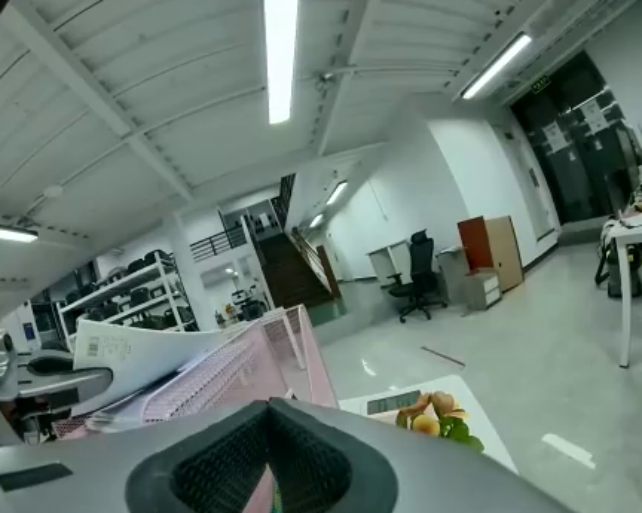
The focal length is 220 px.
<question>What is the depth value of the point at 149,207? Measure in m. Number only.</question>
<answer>2.69</answer>
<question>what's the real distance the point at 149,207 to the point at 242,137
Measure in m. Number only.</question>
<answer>1.73</answer>
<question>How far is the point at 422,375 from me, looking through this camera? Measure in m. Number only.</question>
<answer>1.65</answer>
